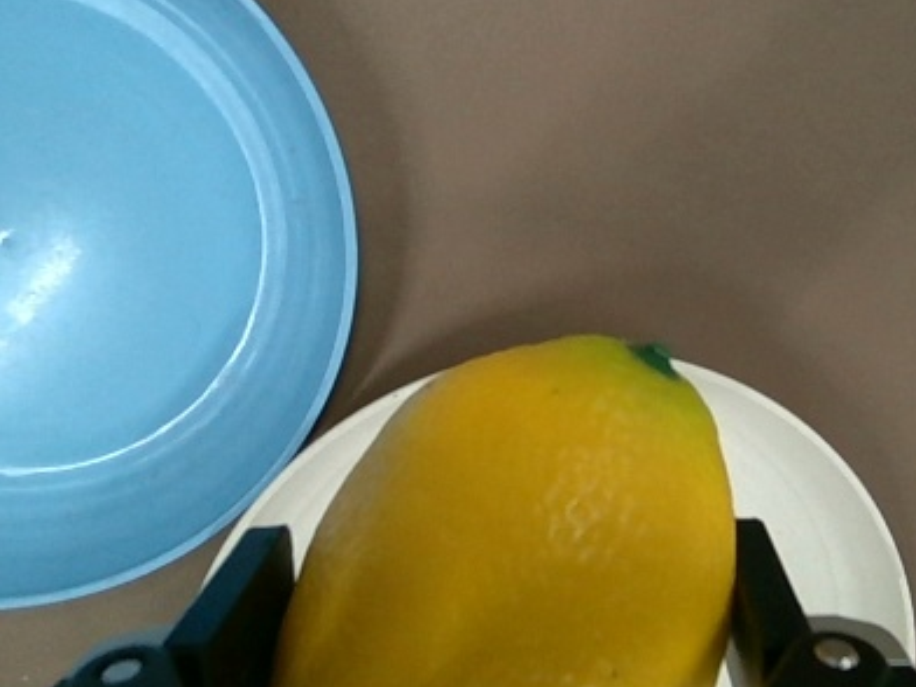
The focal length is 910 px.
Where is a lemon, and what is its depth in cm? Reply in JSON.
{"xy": [508, 611], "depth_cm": 11.2}
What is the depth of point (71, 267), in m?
0.26
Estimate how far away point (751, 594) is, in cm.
12.6
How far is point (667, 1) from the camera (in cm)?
27.1
